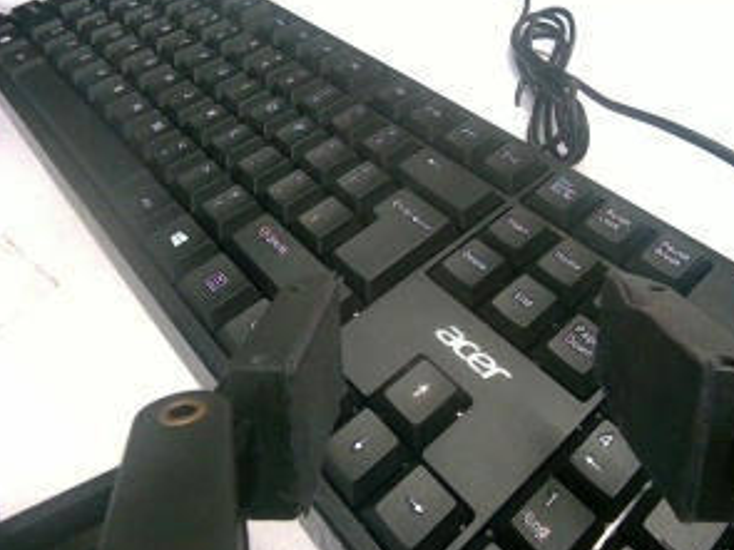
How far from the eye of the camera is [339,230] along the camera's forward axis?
0.554ft

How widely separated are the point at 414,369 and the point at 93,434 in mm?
93

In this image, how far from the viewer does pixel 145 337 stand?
0.178 m

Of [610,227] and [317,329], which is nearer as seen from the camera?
[317,329]

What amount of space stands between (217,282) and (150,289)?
0.079 feet

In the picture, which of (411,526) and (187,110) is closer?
(411,526)

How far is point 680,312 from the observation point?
77 mm

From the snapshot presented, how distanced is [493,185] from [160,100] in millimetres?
141

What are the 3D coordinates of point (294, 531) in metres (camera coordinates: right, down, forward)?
(-0.017, 0.062, 0.133)

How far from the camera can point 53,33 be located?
27.9 centimetres

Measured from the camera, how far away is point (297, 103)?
0.216m

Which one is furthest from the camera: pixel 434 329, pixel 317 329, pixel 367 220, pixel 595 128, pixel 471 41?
pixel 471 41

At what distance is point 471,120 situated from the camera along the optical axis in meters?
0.193

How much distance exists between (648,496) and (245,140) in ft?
0.557

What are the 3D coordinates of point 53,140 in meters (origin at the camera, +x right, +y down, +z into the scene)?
(-0.124, -0.053, 0.228)

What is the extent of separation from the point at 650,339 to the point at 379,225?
0.101 m

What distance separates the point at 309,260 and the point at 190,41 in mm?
153

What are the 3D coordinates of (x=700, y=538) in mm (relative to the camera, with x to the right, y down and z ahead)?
(67, 53, 101)

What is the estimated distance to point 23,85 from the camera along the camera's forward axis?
0.830ft

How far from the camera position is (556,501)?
0.363ft

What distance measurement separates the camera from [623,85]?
0.777 feet

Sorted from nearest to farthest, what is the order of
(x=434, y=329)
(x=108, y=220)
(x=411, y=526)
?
(x=411, y=526) < (x=434, y=329) < (x=108, y=220)
